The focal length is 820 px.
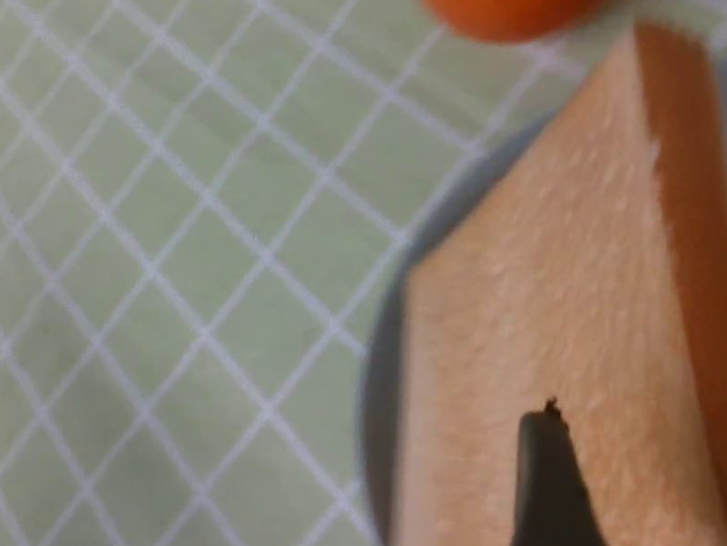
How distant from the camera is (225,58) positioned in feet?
1.29

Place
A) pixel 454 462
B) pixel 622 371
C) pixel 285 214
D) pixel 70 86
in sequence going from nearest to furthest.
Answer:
pixel 622 371 → pixel 454 462 → pixel 285 214 → pixel 70 86

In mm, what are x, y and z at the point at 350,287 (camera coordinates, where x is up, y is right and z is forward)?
(-6, -5, 312)

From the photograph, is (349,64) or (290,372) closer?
(290,372)

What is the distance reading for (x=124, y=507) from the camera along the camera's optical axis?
338 millimetres

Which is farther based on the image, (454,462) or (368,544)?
(368,544)

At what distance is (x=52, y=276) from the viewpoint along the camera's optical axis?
411mm

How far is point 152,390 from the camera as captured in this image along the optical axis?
1.148 feet

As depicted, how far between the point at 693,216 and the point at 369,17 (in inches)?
9.42

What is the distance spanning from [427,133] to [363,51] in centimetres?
5.6

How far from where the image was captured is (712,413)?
0.12m

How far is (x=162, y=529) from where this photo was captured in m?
0.32

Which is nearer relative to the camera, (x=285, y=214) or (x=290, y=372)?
(x=290, y=372)

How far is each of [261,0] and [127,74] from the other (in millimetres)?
89

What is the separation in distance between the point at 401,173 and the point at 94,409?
0.17 m

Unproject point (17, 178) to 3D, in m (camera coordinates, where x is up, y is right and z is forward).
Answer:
(0.052, -0.189, 0.455)

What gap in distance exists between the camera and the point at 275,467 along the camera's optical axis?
1.001ft

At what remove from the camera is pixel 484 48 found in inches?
12.30

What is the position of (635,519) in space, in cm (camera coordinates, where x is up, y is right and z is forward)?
(-4.1, 4.6, 13.8)

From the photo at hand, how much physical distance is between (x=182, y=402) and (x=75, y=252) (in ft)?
0.38

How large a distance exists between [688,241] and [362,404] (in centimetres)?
15.9

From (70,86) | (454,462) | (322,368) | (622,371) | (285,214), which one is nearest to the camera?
(622,371)

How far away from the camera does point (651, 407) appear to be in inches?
5.37
